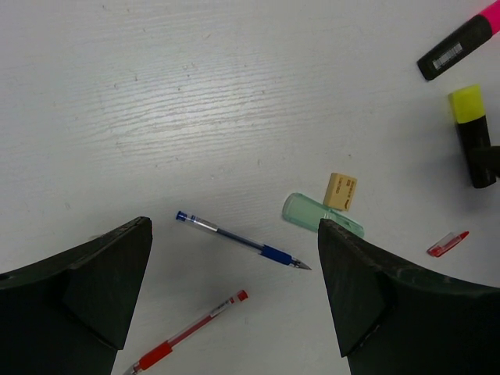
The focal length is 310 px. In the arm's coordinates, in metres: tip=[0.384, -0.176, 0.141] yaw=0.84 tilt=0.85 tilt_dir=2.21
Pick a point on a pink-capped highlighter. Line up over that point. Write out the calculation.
Pink-capped highlighter: pixel (478, 30)
Where the gripper would land: (208, 200)
Error right in the picture ≈ 0.257 m
Error up in the picture ≈ 0.162 m
Picture right, in the arm's axes = (cos(yaw), sin(yaw)) = (cos(0.84), sin(0.84)) = (0.667, 0.745)
Picture up, in the arm's axes = (-sin(yaw), cos(yaw)) = (-0.745, 0.667)
Move = error right × picture right + error up × picture up = 0.257 × (0.667, 0.745) + 0.162 × (-0.745, 0.667) = (0.051, 0.300) m
New position = tip + move = (0.384, -0.176) + (0.051, 0.300) = (0.435, 0.124) m
Distance to move = √(0.051² + 0.300²) = 0.304 m
Lined up before moving (within 0.02 m)? 0.304 ≥ 0.02, so no
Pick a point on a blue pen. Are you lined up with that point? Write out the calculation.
Blue pen: pixel (264, 250)
Where the gripper would land: (208, 200)
Error right in the picture ≈ 0.051 m
Error up in the picture ≈ -0.047 m
Picture right, in the arm's axes = (cos(yaw), sin(yaw)) = (cos(0.84), sin(0.84)) = (0.667, 0.745)
Picture up, in the arm's axes = (-sin(yaw), cos(yaw)) = (-0.745, 0.667)
Move = error right × picture right + error up × picture up = 0.051 × (0.667, 0.745) + (-0.047) × (-0.745, 0.667) = (0.069, 0.007) m
New position = tip + move = (0.384, -0.176) + (0.069, 0.007) = (0.453, -0.169) m
Distance to move = √(0.069² + 0.007²) = 0.069 m
Lined up (within 0.02 m)? 0.069 ≥ 0.02, so no
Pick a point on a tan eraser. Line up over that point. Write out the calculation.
Tan eraser: pixel (339, 195)
Where the gripper would land: (208, 200)
Error right in the picture ≈ 0.121 m
Error up in the picture ≈ 0.005 m
Picture right, in the arm's axes = (cos(yaw), sin(yaw)) = (cos(0.84), sin(0.84)) = (0.667, 0.745)
Picture up, in the arm's axes = (-sin(yaw), cos(yaw)) = (-0.745, 0.667)
Move = error right × picture right + error up × picture up = 0.121 × (0.667, 0.745) + 0.005 × (-0.745, 0.667) = (0.077, 0.093) m
New position = tip + move = (0.384, -0.176) + (0.077, 0.093) = (0.461, -0.083) m
Distance to move = √(0.077² + 0.093²) = 0.121 m
Lined up before moving (within 0.02 m)? 0.121 ≥ 0.02, so no
